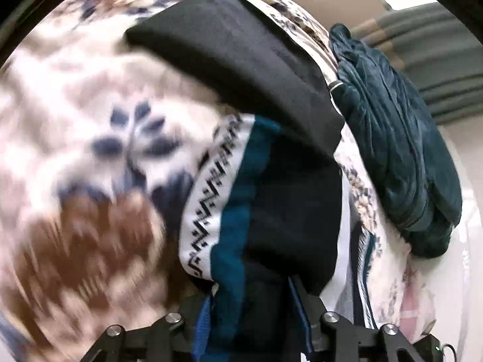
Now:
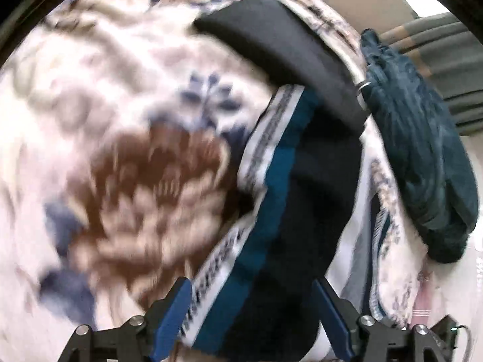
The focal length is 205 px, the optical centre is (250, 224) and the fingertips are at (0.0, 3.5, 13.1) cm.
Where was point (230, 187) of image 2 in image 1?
[172, 266]
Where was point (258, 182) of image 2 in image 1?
[205, 270]
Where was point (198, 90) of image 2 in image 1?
[119, 134]
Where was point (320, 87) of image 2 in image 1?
[285, 99]
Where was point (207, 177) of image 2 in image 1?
[137, 265]
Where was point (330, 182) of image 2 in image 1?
[300, 244]
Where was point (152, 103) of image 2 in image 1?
[62, 168]
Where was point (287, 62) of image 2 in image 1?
[243, 71]
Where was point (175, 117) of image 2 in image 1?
[90, 183]
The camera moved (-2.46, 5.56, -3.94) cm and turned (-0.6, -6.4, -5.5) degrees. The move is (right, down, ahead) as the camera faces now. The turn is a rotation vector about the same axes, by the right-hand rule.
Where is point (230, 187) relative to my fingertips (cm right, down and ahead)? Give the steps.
In image 1: (172, 266)
Lens distortion: small
With the camera's turn undone = (172, 266) rotated by (0.6, 6.4, 5.5) degrees = (194, 256)
Shift in y = 256 - 187 = 69 px
Pixels from centre = 256 - 224 = 32 px
Depth = (focal length * move down - pixels from centre * move ahead) / shift = (205 * 5.56 - 32 * (-3.94)) / 69 = (1139.8 - (-126.08)) / 69 = 1265.88 / 69 = 18.3 cm
Right of the camera = (x - centre x) * depth / focal length = (230 - 250) * 18.3 / 205 = -1.8 cm
Down from the camera = (y - centre y) * depth / focal length = (187 - 224) * 18.3 / 205 = -3.3 cm
From the fingertips = (right, down, depth) - fingertips = (-1.8, -3.3, 18.3) - (0.0, 3.5, 13.1) = (-1.8, -6.8, 5.2) cm
Between the fingers? no
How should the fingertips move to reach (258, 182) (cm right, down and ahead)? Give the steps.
In image 1: (205, 270)
Lens distortion: small
With the camera's turn undone = (205, 270) rotated by (0.6, 6.4, 5.5) degrees = (225, 264)
Shift in y = 264 - 182 = 82 px
Pixels from centre = 264 - 224 = 40 px
Depth = (focal length * move down - pixels from centre * move ahead) / shift = (205 * 5.56 - 40 * (-3.94)) / 82 = (1139.8 - (-157.6)) / 82 = 1297.4 / 82 = 15.8 cm
Right of the camera = (x - centre x) * depth / focal length = (258 - 250) * 15.8 / 205 = 0.6 cm
Down from the camera = (y - centre y) * depth / focal length = (182 - 224) * 15.8 / 205 = -3.2 cm
From the fingertips = (right, down, depth) - fingertips = (0.6, -3.2, 15.8) - (0.0, 3.5, 13.1) = (0.6, -6.7, 2.7) cm
Between the fingers? no
